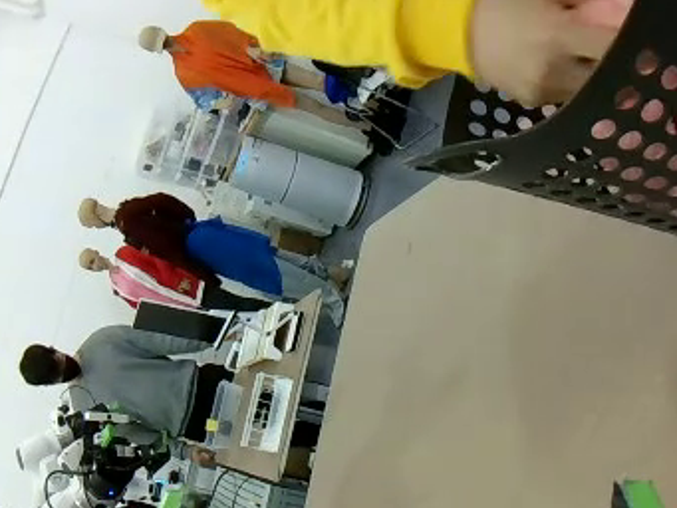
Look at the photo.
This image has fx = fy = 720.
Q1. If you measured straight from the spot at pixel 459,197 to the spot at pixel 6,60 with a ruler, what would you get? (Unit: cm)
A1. approximately 422.2 cm

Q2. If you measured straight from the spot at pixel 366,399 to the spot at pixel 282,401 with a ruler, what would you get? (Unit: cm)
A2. approximately 111.0 cm

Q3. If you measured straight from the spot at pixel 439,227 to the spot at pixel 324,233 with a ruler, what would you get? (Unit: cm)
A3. approximately 380.8 cm

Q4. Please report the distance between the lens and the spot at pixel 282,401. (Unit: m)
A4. approximately 2.164 m

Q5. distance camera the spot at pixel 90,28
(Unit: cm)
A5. approximately 453.2 cm

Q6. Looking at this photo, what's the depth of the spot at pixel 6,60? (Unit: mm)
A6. approximately 4286 mm

